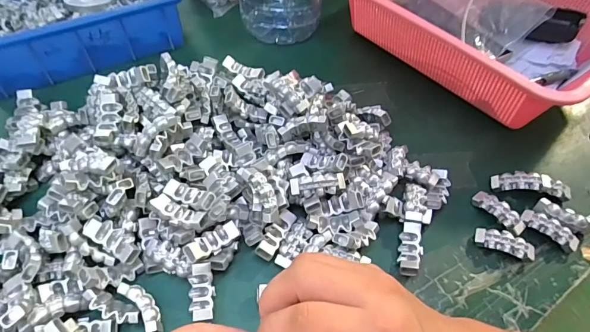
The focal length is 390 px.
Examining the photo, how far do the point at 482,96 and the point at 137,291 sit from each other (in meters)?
0.380

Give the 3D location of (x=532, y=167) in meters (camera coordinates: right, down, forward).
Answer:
(0.245, 0.002, 0.406)

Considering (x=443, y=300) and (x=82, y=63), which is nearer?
(x=443, y=300)

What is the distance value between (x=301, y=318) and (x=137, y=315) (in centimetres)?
16.7

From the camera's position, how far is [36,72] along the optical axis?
1.403ft

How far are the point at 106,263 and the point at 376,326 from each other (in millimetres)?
231

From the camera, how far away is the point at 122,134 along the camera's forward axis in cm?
36.0

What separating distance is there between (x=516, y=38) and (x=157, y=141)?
40.1 cm

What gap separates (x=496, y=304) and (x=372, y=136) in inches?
6.88

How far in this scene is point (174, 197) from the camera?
13.10 inches

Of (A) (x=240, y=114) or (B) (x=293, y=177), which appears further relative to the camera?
(A) (x=240, y=114)

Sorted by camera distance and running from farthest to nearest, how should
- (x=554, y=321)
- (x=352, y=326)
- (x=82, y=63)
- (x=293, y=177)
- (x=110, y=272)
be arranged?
(x=554, y=321)
(x=82, y=63)
(x=293, y=177)
(x=110, y=272)
(x=352, y=326)

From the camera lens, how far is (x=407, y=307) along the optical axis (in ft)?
0.625

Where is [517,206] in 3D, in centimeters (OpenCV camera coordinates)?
(21.3, 3.9, 37.7)

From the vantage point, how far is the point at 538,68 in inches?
17.86

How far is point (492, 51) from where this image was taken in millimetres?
435

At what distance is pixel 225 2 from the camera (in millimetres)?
543

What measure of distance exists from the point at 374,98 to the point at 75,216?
321 millimetres

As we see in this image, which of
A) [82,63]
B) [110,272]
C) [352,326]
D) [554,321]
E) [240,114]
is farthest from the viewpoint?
[554,321]

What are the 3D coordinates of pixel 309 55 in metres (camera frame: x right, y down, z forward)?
(0.019, -0.142, 0.504)

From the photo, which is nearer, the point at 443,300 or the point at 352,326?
the point at 352,326

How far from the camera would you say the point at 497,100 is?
0.404 meters

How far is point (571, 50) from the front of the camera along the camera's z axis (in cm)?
46.2
